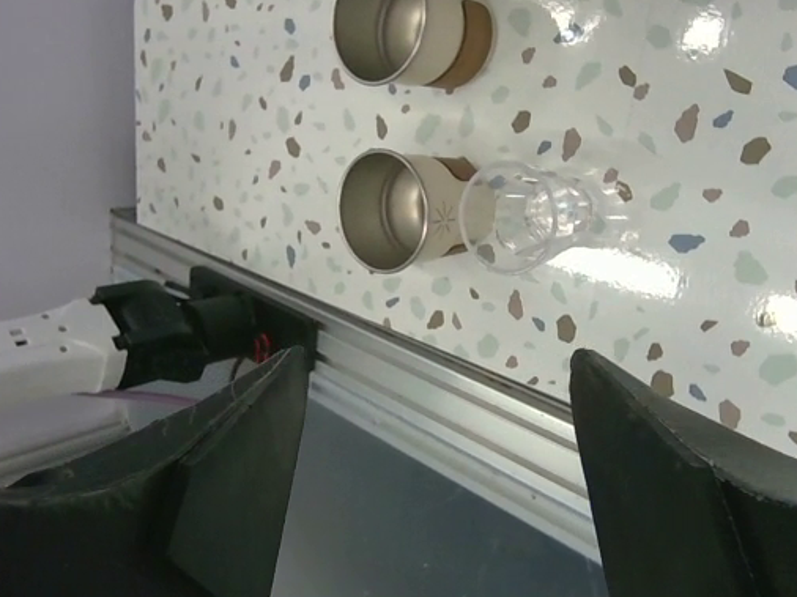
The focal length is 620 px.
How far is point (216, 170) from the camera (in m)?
0.63
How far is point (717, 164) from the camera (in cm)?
33.9
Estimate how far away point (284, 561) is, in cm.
65.7
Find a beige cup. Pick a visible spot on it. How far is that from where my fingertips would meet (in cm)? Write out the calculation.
Where the fingertips would meet: pixel (436, 364), depth ≈ 14.9 cm
Beige cup: pixel (404, 27), depth ≈ 42.2 cm
Forward = object depth - fingertip depth = 42.2 - 14.9 = 27.3 cm
Right of the fingertips ≈ -2.5 cm
Down from the fingertips ≈ -19.7 cm
Total distance = √(forward² + right² + down²) = √(27.3² + (-2.5)² + (-19.7)²) = 33.8 cm
